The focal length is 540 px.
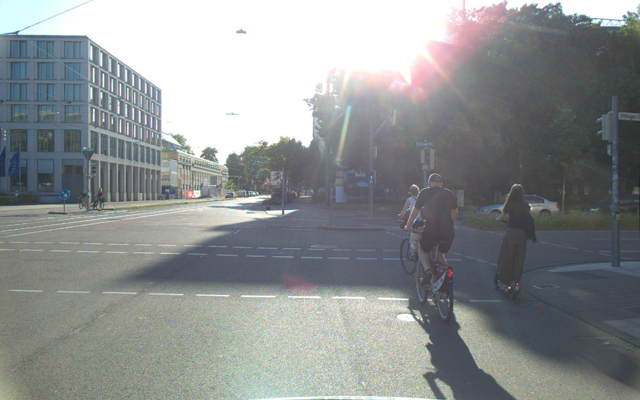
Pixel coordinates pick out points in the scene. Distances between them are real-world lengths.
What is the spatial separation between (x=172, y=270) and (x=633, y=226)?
1862cm

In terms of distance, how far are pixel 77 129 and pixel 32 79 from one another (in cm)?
929

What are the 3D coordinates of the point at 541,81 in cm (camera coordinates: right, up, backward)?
(1643, 833, -4081)

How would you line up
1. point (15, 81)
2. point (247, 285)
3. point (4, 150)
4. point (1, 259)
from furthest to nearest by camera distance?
point (15, 81) → point (4, 150) → point (1, 259) → point (247, 285)

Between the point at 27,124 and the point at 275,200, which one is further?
the point at 27,124

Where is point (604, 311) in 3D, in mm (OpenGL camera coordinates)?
(3825, -1500, -7364)

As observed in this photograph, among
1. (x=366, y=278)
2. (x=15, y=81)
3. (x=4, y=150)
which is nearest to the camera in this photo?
(x=366, y=278)

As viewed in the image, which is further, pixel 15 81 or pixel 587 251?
pixel 15 81

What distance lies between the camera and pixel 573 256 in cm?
1367

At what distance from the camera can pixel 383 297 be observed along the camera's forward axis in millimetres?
8259

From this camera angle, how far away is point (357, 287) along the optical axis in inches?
354

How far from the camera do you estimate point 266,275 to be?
400 inches

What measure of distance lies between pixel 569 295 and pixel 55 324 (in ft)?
23.9

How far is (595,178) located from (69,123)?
72527mm

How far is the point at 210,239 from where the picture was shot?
55.0 feet

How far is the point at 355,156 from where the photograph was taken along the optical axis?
42620mm

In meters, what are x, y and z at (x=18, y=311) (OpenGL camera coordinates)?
(-3.87, -1.38, -6.78)

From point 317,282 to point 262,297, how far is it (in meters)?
1.66

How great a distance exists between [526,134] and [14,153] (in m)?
70.4

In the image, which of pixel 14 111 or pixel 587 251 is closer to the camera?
pixel 587 251

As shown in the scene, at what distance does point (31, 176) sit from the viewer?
77633mm

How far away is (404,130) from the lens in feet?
134

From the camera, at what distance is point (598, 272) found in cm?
1059
